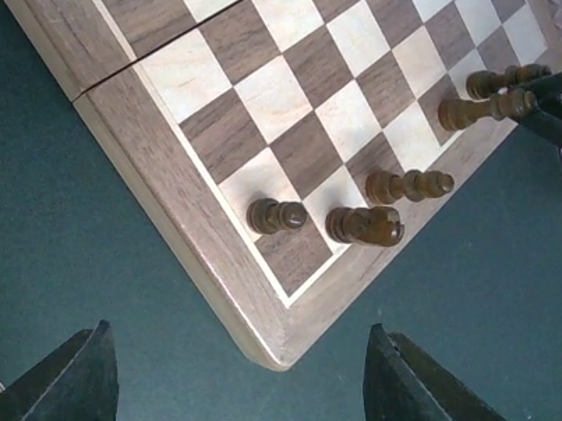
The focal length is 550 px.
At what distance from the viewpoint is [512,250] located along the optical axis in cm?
36.8

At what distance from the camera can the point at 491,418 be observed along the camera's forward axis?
0.066 m

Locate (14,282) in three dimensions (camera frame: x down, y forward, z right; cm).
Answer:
(2.7, 20.3, -10.1)

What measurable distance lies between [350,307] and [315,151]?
9.0 cm

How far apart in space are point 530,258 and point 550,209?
41mm

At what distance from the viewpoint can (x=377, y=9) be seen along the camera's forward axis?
0.273m

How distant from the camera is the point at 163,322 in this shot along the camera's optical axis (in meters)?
0.236

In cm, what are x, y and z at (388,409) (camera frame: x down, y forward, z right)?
(2.9, 8.5, 1.6)

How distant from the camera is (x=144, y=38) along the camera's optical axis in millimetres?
206

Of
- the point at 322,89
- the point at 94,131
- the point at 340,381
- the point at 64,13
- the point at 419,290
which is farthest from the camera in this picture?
the point at 419,290

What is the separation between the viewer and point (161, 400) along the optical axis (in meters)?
0.235

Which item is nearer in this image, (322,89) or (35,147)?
(35,147)

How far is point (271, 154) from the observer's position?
0.237 m

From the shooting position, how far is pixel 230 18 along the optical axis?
22.7 cm

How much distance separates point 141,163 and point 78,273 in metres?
0.053

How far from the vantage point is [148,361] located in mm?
232

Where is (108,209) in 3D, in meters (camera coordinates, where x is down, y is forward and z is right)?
(0.000, 0.223, -0.072)

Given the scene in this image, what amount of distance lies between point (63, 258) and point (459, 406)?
0.591ft

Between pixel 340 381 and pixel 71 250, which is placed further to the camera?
pixel 340 381

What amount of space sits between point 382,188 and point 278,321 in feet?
0.258

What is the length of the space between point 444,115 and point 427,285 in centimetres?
9.8

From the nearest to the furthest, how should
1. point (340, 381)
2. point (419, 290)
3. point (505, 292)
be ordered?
point (340, 381) → point (419, 290) → point (505, 292)

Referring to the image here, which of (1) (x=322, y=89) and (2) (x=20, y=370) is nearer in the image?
(2) (x=20, y=370)
